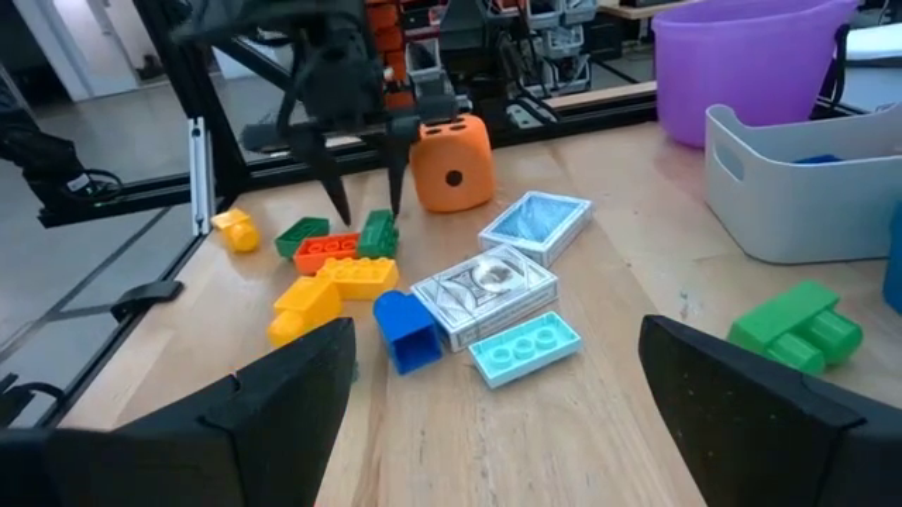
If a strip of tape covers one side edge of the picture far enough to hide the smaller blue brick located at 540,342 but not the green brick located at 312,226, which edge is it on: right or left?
right
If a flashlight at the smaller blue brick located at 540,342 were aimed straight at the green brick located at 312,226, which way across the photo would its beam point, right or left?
left
